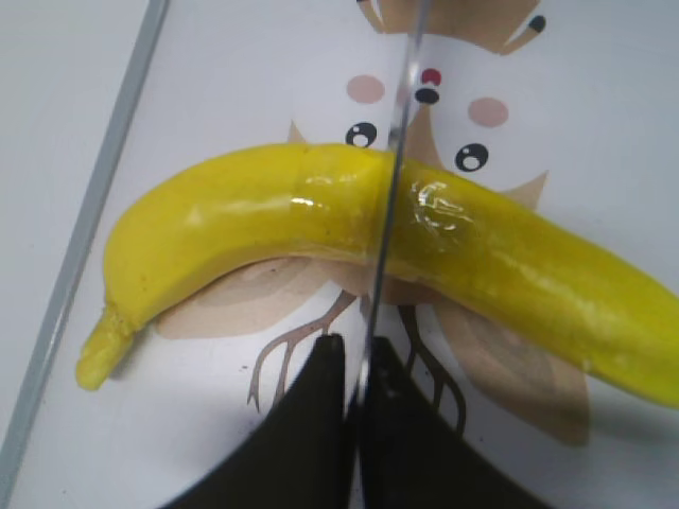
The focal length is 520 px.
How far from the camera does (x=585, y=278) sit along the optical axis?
13.7 cm

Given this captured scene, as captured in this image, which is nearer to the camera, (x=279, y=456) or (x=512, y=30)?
(x=279, y=456)

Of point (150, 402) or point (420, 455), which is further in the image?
point (150, 402)

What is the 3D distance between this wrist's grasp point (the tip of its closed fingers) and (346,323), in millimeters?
51

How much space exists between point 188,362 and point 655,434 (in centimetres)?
14.7

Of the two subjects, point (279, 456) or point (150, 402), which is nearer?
point (279, 456)

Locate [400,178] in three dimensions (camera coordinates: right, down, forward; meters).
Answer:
(0.017, -0.016, 0.142)

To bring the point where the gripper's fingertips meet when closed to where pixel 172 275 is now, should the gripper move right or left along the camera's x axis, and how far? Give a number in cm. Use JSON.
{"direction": "left", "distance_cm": 5.2}

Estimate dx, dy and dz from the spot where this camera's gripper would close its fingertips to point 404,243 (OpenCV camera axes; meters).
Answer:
(0.015, -0.034, 0.020)

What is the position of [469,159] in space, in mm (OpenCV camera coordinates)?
(44, -26, 178)

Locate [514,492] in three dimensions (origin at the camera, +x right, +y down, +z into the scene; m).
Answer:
(0.021, 0.031, 0.064)

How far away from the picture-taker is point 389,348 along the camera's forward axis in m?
0.112

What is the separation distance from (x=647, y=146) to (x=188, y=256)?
0.153 m

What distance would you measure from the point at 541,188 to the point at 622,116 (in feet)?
0.123

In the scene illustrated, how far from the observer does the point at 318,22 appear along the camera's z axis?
19.2cm

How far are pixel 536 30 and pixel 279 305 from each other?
0.132 meters

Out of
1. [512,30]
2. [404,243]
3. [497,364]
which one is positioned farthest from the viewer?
[512,30]

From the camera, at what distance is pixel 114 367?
6.73 inches

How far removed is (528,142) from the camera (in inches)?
7.01

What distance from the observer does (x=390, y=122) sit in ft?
0.598

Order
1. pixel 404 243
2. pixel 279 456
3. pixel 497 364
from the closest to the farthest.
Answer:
1. pixel 279 456
2. pixel 404 243
3. pixel 497 364

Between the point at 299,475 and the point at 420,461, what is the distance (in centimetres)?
1.7

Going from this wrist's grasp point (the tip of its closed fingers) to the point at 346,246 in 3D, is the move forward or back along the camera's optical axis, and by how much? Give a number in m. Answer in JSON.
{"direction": "forward", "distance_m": 0.025}

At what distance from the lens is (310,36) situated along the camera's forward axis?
191 millimetres

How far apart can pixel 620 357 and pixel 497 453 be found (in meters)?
0.049

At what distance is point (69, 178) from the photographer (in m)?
0.192

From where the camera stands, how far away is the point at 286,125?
7.29 inches
